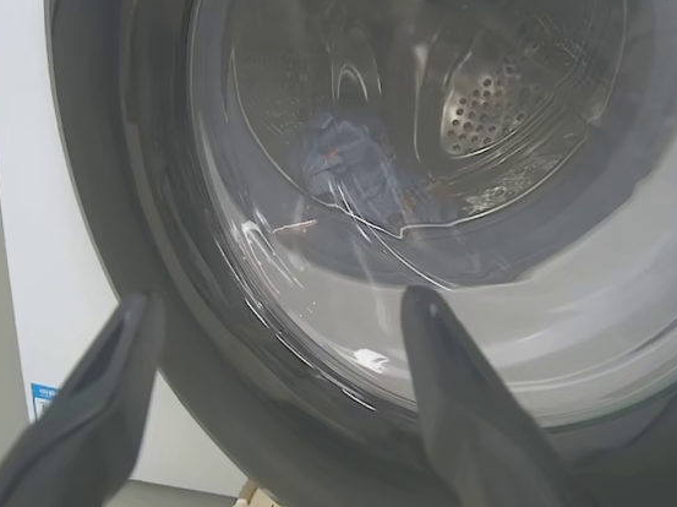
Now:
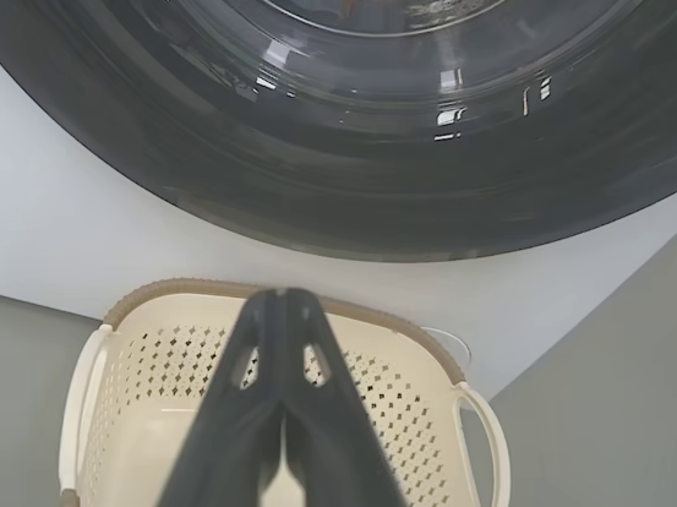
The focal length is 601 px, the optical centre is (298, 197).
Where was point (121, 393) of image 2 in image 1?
out of view
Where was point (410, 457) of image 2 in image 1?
out of view
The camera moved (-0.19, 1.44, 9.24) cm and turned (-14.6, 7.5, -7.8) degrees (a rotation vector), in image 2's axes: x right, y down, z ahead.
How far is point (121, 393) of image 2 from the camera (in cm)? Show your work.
In image 1: out of view, so can't triangulate
Depth: about 46.2 cm
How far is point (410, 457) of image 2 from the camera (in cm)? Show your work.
In image 1: out of view, so can't triangulate
Depth: about 48.3 cm
